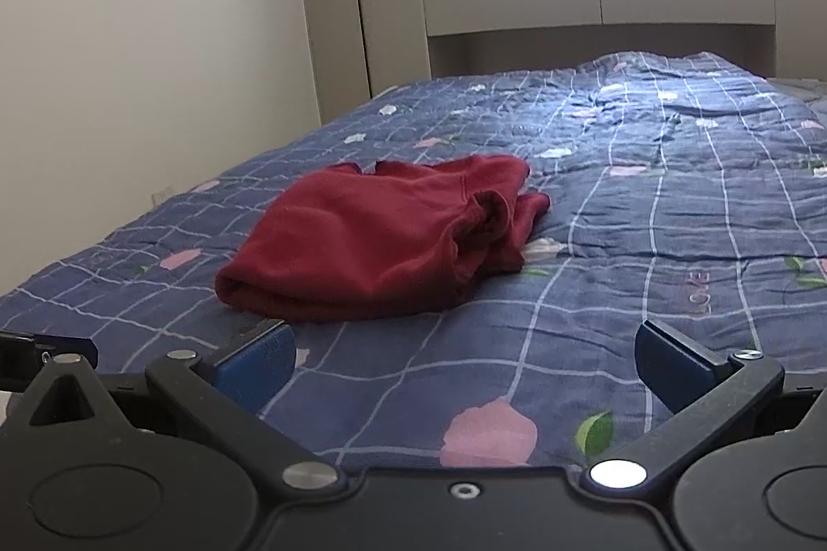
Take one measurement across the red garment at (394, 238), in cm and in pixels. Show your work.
Physical span ≈ 22.6 cm
Endpoints: (241, 249), (531, 229)
Span in pixels = √((531 - 241)² + (249 - 229)²) = 291 px
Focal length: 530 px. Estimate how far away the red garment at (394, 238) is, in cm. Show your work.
Depth = focal length · physical span / span in pixels = 530 · 22.6 / 291 = 41.2 cm
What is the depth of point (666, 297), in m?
0.330
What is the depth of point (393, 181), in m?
0.497
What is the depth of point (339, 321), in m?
0.357
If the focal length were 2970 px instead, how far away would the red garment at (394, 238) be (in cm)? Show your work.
Depth = focal length · physical span / span in pixels = 2970 · 22.6 / 291 = 230.7 cm
